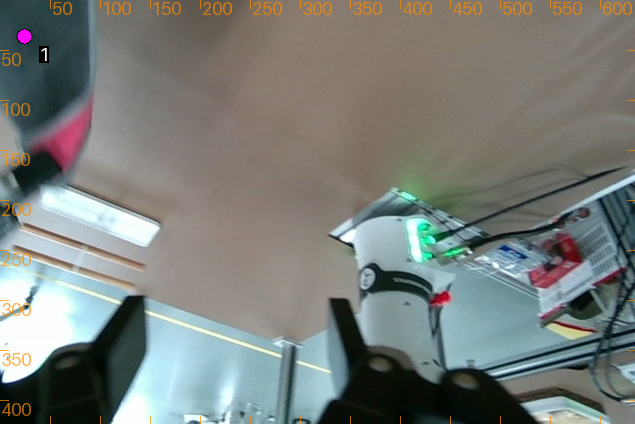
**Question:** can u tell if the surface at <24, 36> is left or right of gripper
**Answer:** Left.

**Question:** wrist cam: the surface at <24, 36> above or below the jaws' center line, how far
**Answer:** 135 mm up.

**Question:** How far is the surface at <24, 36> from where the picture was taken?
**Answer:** About 385 mm.

